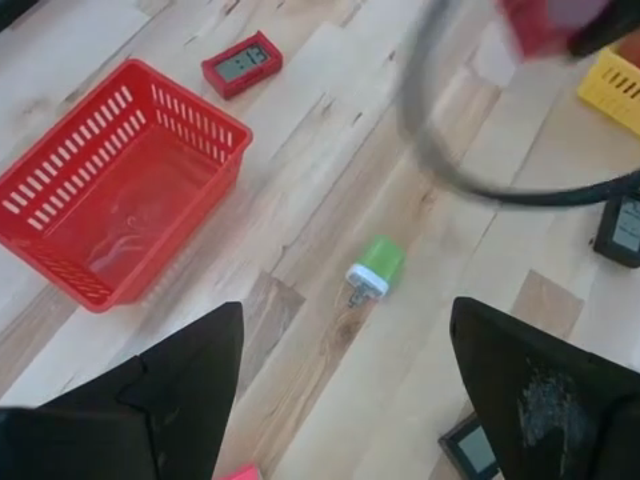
what depth is the green block at pixel (375, 267) at
Answer:
roughly 0.297 m
Please tell me the depth of the point at (412, 160) as seen from the camera.
Answer:
roughly 0.364 m
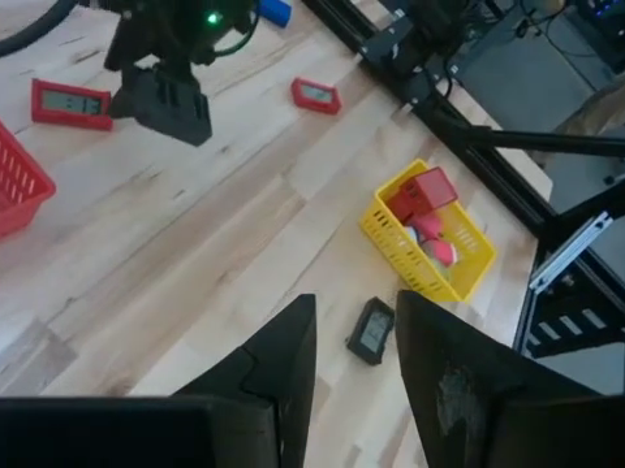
what depth is the red clock at pixel (72, 100) at
Answer:
roughly 0.378 m
Please tell me the depth of the point at (199, 260) as seen from the camera.
Answer:
roughly 0.383 m
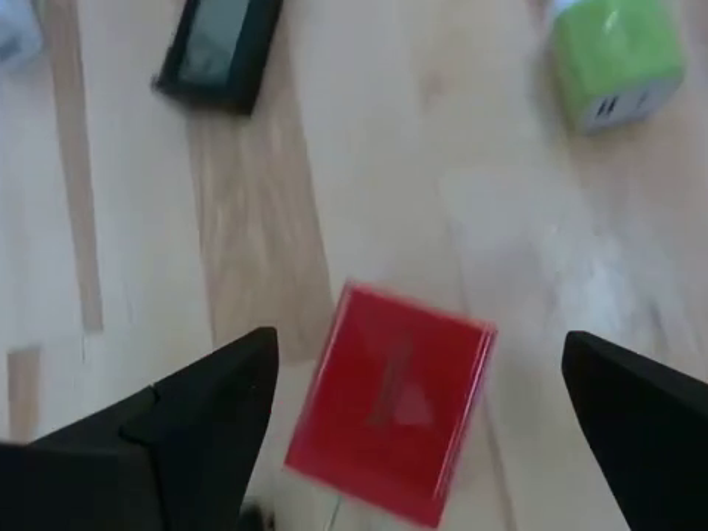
what depth is the red block at pixel (390, 398) at
Answer:
roughly 0.125 m
Please tell me the depth of the point at (353, 260) as seen from the camera.
Answer:
roughly 0.166 m
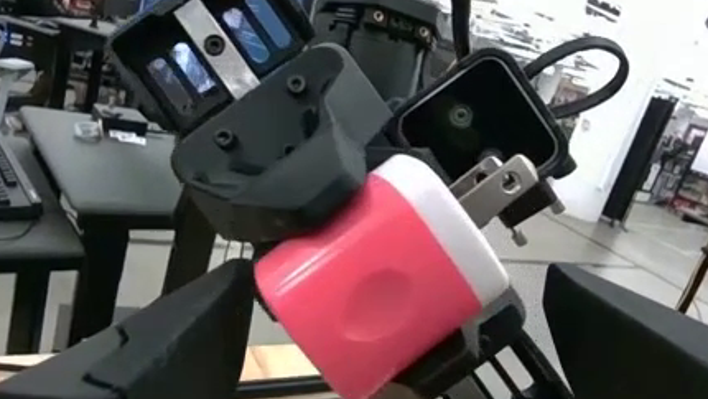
what depth is the charger at pixel (376, 289) at
Answer:
roughly 0.086 m
Please tell me the depth of the point at (456, 101) as seen from the camera.
Answer:
roughly 0.186 m
